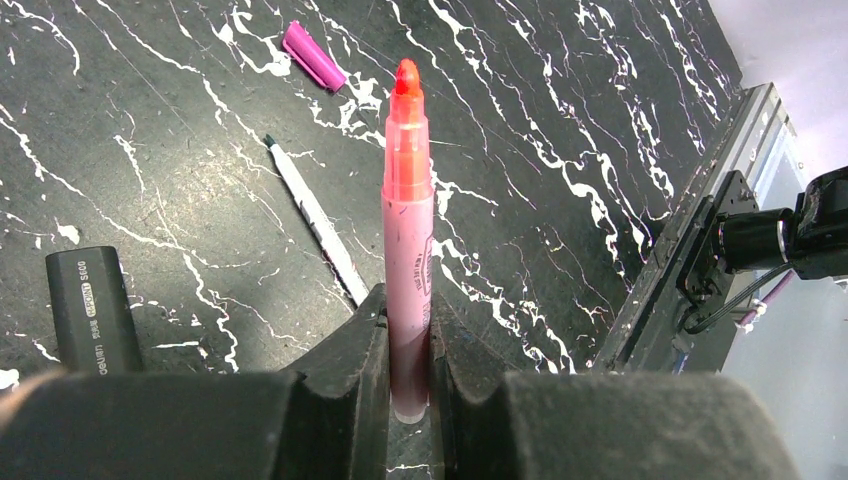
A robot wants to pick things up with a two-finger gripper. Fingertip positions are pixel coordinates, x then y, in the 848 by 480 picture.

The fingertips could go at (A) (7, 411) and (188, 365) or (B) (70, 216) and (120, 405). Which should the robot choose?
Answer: B

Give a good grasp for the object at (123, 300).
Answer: [[19, 323], [160, 298]]

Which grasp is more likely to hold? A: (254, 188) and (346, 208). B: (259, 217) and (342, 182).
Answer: B

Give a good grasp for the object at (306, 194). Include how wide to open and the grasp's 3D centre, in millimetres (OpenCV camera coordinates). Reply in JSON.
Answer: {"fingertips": [[272, 221], [333, 187]], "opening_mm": 40, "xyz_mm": [-61, -22, 237]}

